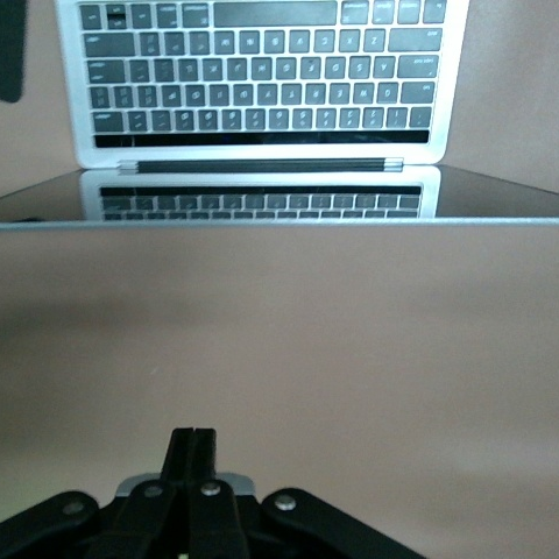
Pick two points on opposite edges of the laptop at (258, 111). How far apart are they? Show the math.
Physical size: about 30.1 cm
Opposite edges: (70, 111), (451, 111)
Apparent size = 451 - 70 = 381 px
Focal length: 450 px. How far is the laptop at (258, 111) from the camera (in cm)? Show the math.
Depth = focal length * physical size / apparent size = 450 * 30.1 / 381 = 35.6 cm
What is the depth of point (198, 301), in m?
0.425
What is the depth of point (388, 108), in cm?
35.3
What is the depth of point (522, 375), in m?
0.453
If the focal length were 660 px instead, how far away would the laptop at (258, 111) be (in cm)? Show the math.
Depth = focal length * physical size / apparent size = 660 * 30.1 / 381 = 52.1 cm
